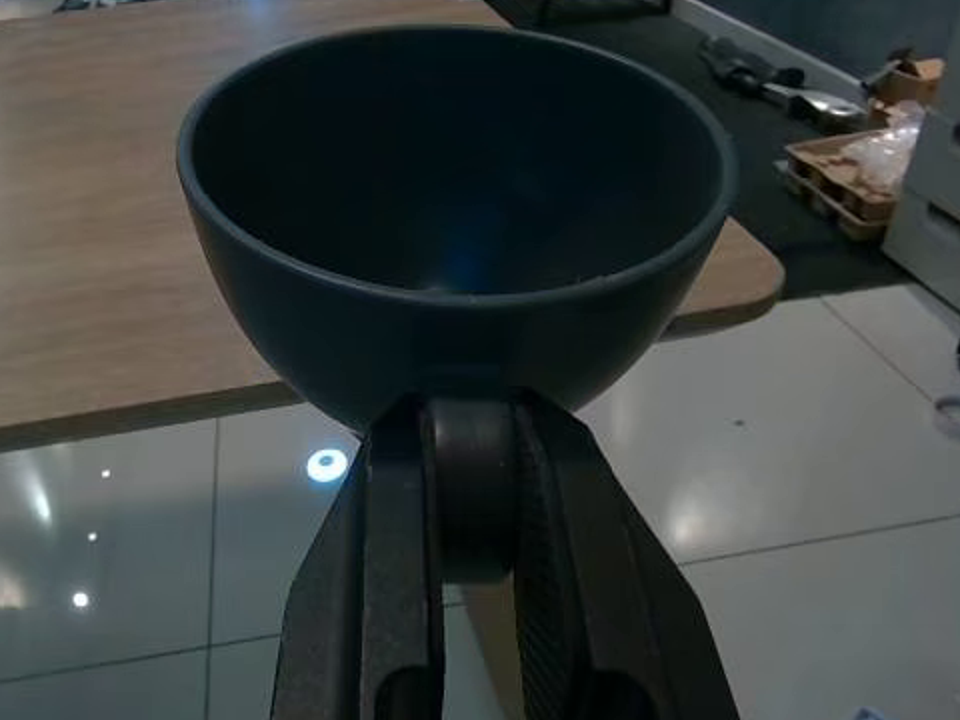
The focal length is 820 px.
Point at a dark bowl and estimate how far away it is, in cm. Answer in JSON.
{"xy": [455, 211], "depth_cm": 17.4}
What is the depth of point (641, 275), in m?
0.099
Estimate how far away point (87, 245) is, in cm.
35.7
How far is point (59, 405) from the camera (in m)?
0.263
